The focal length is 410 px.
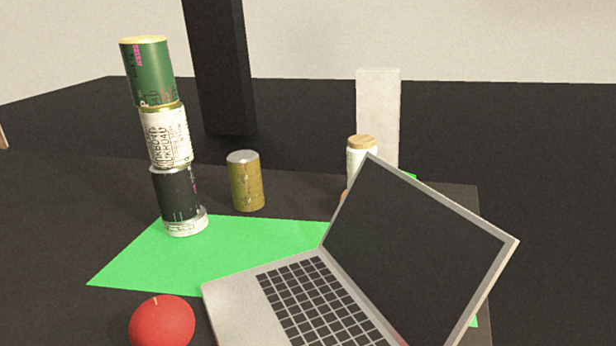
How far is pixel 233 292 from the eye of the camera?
0.63 meters

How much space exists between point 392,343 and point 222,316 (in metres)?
0.24

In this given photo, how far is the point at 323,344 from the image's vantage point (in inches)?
20.72

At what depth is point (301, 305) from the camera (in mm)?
595

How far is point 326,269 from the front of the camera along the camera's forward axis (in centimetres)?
66.7

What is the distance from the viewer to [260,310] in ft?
1.95

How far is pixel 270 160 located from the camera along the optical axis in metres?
2.82

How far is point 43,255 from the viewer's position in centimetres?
78.9

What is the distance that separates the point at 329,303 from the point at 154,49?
1.583 feet

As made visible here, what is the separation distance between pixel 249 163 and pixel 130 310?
34.2 centimetres

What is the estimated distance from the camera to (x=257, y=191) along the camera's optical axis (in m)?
0.87

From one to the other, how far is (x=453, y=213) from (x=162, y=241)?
0.55m

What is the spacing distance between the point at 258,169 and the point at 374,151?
9.51 inches

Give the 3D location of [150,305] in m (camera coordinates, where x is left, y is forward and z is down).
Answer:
(0.200, 0.531, 0.169)

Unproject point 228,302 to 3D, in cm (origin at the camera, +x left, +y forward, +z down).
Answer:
(11.7, 61.4, 19.3)

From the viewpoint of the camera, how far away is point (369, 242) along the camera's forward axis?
62.1 centimetres

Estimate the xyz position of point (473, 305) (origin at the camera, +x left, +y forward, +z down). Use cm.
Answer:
(-18.6, 44.9, 14.9)
